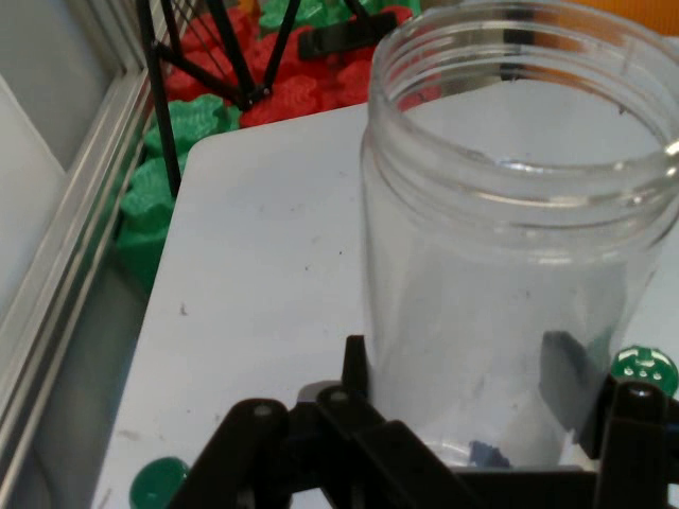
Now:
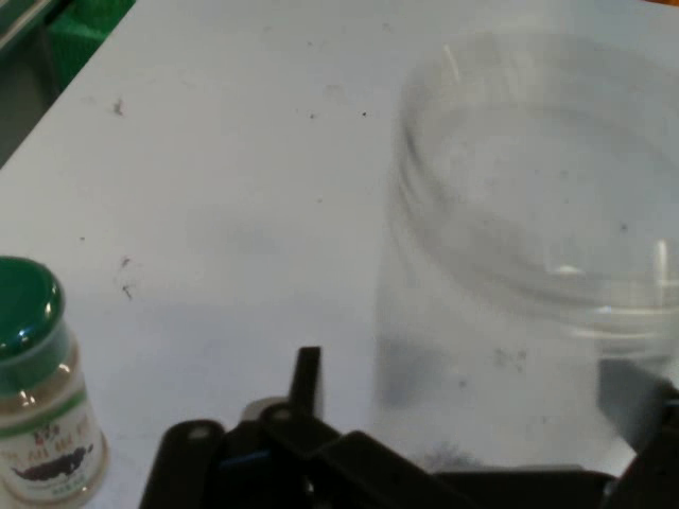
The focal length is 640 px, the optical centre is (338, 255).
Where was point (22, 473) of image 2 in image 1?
out of view
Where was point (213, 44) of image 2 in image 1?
[229, 235]
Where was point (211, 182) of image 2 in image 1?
[255, 343]
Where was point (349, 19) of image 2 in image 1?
[315, 177]
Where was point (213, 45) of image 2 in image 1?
[229, 236]
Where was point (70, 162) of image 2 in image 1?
[166, 361]
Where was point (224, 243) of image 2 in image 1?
[273, 384]
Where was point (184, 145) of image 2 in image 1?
[231, 322]
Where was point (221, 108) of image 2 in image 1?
[247, 285]
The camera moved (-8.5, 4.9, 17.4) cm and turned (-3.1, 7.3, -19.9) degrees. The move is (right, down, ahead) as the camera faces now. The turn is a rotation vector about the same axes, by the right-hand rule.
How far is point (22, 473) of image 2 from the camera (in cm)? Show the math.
Same point in image 1: out of view, so can't triangulate
Depth by eye ≈ 21.5 cm
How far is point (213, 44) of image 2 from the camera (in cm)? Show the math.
Same point in image 1: (229, 235)
Lens distortion: small
With the camera's turn undone = (229, 235) rotated by (3.1, -7.3, 19.9) degrees = (164, 148)
Parallax in y = 148 - 44 = 104 px
Pixels from centre = 148 - 255 = -107 px
Depth = (focal length * move down - pixels from centre * move ahead) / parallax = (640 * 4.9 - (-107) * 17.4) / 104 = (3136 - (-1861.8)) / 104 = 4997.8 / 104 = 48.1 cm
